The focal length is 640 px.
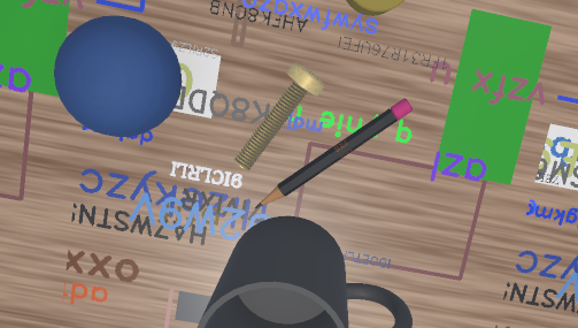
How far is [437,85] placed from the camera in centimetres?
39.0

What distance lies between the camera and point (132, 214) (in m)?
0.419

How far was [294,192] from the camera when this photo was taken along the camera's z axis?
409mm

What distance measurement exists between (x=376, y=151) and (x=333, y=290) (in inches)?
4.31

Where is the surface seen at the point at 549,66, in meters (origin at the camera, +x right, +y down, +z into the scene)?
(0.162, -0.061, 0.383)

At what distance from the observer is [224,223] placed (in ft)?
1.366

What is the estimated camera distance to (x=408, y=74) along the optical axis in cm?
39.0

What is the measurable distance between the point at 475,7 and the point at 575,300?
0.206 m

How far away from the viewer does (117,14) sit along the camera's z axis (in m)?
0.396

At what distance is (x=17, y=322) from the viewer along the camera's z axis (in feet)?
1.438

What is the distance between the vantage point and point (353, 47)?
390mm

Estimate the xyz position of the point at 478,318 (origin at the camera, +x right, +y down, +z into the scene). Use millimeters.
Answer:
(128, 104, 418)
